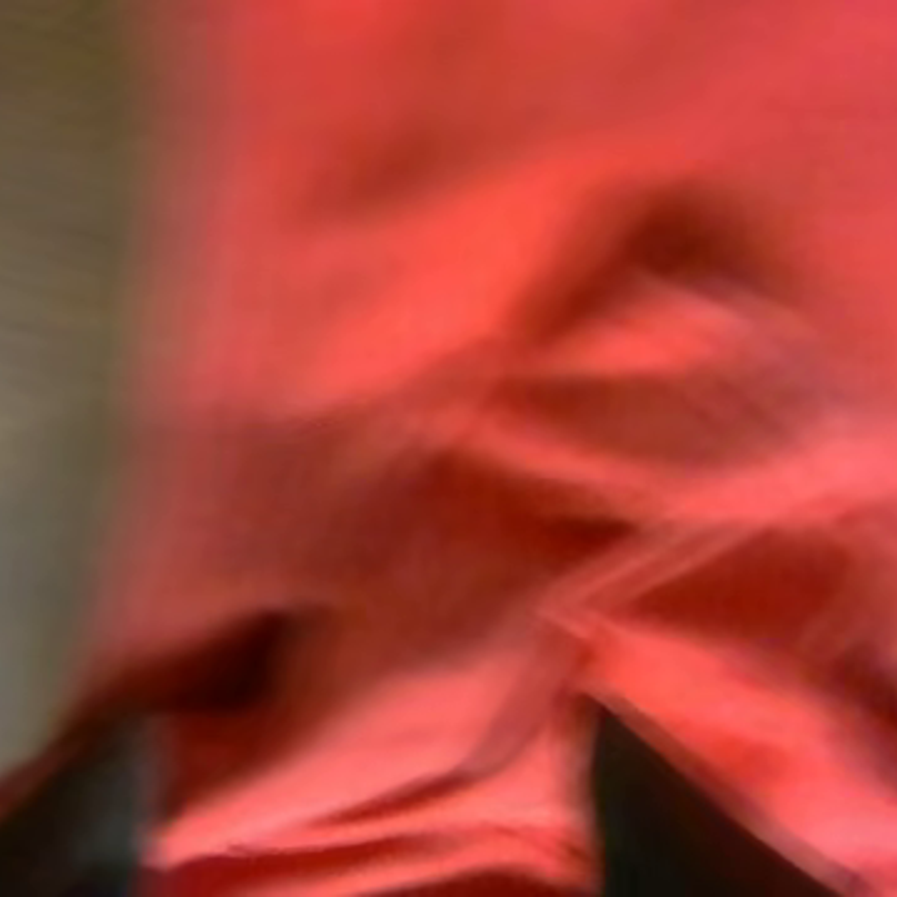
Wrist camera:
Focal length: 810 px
Depth estimate for the fabric at pixel [651, 422], please.
a. 60.2 cm
b. 16.1 cm
c. 8.4 cm
d. 31.2 cm
b
is the gripper right of the fabric at pixel [651, 422]
a. Yes
b. No
b
